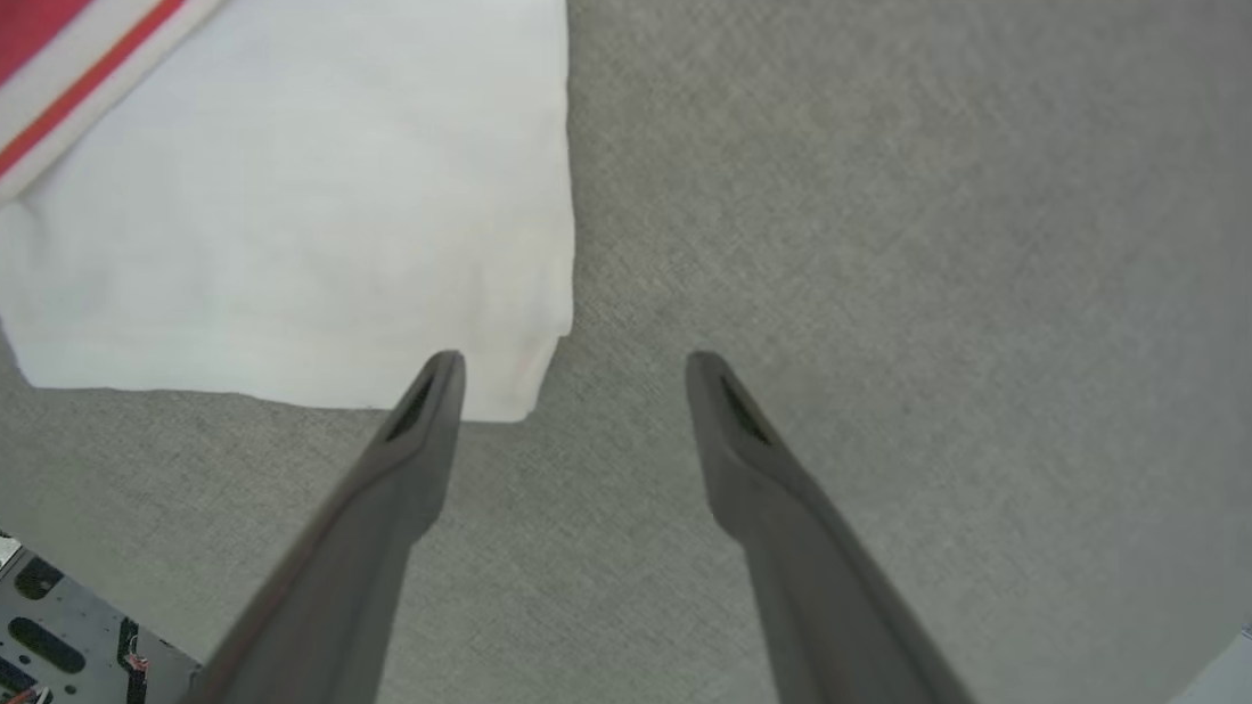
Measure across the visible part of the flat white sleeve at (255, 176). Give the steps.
Actual size ≈ 12.5 cm
Opposite edges: (42, 176), (569, 176)
Apparent size = 569 - 42 = 527 px
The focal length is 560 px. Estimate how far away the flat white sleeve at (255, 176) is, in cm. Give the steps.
Distance from the camera = focal length · actual size / apparent size = 560 · 12.5 / 527 = 13.3 cm
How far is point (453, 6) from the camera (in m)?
0.12
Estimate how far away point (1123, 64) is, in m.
0.15
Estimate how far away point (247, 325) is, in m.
0.14
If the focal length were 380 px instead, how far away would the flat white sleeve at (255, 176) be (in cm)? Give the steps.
Distance from the camera = focal length · actual size / apparent size = 380 · 12.5 / 527 = 9.0 cm
